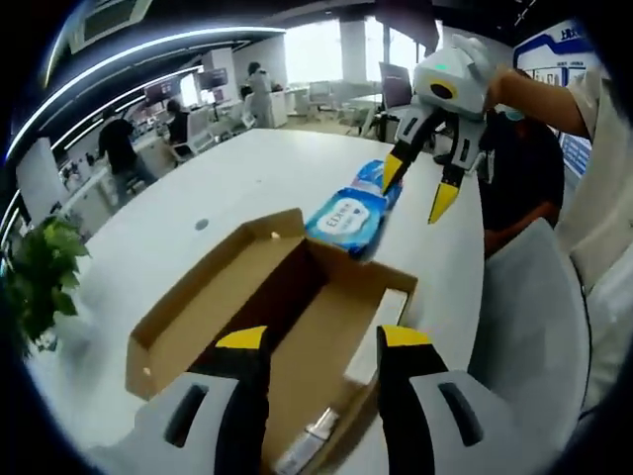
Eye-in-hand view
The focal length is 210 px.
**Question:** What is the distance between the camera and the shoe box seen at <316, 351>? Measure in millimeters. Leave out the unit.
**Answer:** 241

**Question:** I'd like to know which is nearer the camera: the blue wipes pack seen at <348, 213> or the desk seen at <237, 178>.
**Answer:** blue wipes pack

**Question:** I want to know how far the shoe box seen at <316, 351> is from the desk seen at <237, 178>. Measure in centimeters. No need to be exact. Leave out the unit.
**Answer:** 56

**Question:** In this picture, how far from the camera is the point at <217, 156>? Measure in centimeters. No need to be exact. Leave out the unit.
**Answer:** 79

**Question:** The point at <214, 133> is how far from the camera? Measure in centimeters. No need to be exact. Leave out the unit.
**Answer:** 249

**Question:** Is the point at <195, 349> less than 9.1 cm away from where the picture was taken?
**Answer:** No

